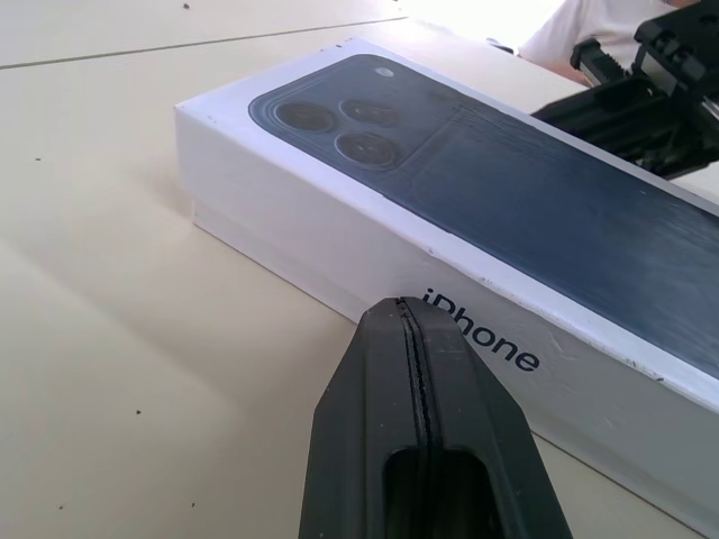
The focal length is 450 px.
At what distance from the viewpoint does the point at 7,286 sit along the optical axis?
0.324ft

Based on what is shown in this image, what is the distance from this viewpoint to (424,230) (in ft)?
0.301

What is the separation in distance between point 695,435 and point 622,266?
0.037 meters

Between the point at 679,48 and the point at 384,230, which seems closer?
the point at 384,230

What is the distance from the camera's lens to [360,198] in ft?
0.309

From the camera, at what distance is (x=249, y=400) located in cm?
9.6

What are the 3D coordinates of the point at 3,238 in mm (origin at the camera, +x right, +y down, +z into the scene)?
(-87, -8, 107)

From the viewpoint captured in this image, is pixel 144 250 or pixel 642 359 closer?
pixel 642 359

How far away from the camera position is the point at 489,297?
87 mm

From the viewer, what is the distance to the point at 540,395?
0.097 meters

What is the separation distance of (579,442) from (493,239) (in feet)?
0.169

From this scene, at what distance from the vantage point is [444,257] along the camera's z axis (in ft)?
0.288

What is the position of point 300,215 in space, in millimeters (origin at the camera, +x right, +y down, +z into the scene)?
(-13, -13, 101)

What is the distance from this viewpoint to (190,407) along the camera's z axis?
9.2cm

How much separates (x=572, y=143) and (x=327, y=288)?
0.315ft

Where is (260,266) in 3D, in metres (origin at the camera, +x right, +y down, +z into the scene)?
(-0.028, -0.001, 0.126)

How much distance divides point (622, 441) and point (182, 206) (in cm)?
13.1

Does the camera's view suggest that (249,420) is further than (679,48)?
No

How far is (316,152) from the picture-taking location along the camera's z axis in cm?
10.4

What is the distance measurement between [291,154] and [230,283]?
0.131 ft

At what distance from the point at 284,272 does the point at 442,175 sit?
49 mm
